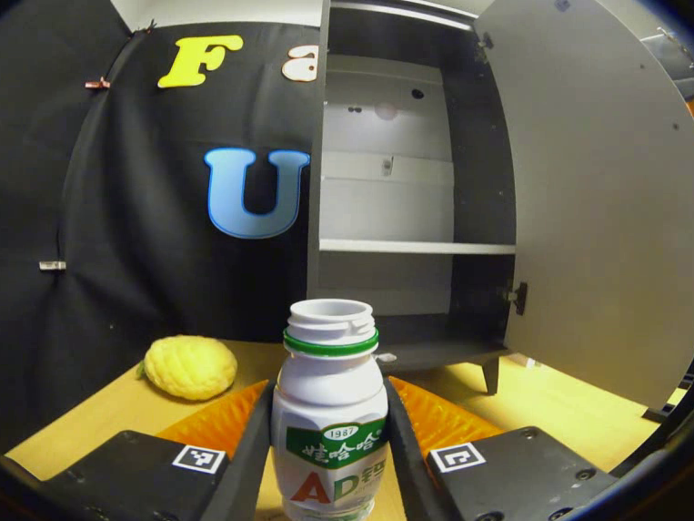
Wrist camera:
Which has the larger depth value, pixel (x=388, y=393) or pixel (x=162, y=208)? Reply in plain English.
pixel (x=162, y=208)
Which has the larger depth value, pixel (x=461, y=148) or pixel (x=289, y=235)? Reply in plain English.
pixel (x=289, y=235)
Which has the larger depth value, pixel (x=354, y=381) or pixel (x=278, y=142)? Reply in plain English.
pixel (x=278, y=142)
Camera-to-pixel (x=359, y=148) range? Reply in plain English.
Maybe 26.0 inches.
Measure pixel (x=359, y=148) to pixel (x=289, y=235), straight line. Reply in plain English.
About 13.0 inches apart.
